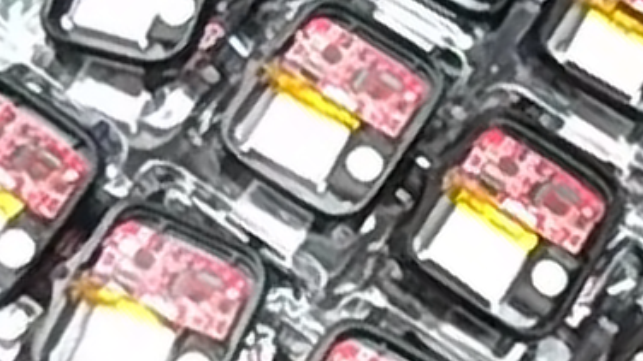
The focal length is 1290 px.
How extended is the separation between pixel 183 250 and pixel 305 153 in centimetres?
3.4

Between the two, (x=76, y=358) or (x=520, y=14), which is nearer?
(x=76, y=358)

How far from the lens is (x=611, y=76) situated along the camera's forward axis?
282mm

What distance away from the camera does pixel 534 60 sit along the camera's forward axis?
0.284 meters

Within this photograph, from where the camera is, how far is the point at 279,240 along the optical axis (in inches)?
11.16

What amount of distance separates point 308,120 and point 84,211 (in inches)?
2.02

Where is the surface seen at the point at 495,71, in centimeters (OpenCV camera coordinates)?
(3.8, -2.4, 28.3)

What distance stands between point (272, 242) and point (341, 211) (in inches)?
0.82

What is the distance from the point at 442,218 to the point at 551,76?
0.141 feet

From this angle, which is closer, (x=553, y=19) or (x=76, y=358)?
(x=76, y=358)

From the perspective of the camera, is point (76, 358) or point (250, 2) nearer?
point (76, 358)

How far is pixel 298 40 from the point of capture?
278mm

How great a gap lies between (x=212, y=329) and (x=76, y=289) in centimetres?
2.8

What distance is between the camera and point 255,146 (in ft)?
0.900

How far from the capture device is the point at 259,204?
28.3 cm

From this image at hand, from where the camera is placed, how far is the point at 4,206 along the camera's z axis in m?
0.268

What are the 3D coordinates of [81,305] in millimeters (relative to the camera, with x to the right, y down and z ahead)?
(-48, 25, 259)

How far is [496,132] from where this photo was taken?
275 mm

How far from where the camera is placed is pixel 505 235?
0.886 feet

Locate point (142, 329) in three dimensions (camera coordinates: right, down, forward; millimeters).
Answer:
(-36, 30, 258)
